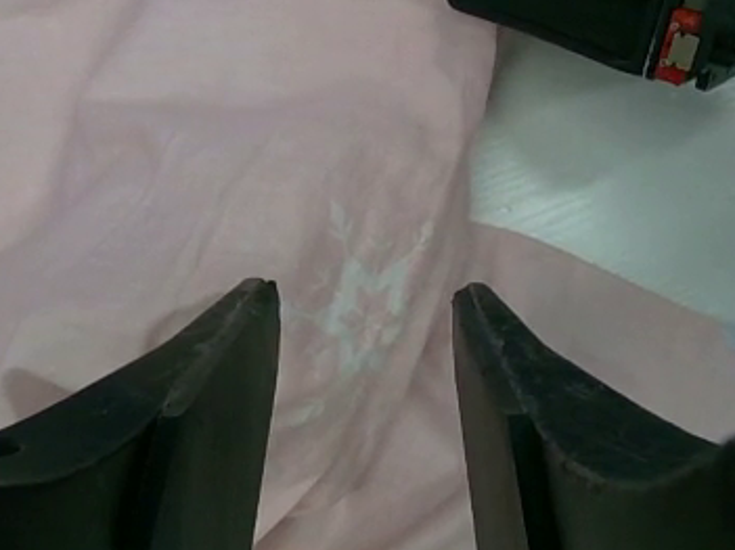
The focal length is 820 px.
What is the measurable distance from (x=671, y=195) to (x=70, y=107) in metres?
0.23

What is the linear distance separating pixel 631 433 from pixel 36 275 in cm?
20.4

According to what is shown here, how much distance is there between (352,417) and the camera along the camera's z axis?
0.842ft

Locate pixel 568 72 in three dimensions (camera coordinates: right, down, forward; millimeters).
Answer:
(77, -77, 304)

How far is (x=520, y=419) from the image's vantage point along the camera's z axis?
8.3 centimetres

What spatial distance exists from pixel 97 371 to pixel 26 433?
0.15 metres

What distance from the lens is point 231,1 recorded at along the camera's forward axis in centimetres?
28.1

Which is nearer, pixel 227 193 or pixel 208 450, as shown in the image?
pixel 208 450

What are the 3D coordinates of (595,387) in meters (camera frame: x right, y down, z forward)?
(0.026, 0.013, 0.094)

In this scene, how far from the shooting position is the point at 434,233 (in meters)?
0.27

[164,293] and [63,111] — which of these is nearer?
[164,293]

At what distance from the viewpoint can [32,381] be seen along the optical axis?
0.736ft

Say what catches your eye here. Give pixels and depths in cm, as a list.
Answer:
- pale pink fabric pillowcase [101, 65]: 28.6 cm

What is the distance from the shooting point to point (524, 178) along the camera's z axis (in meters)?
0.30

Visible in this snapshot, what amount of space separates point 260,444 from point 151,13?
0.20m

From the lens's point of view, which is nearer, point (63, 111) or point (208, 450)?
point (208, 450)

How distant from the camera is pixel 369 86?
27.4cm

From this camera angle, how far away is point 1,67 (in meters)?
0.31
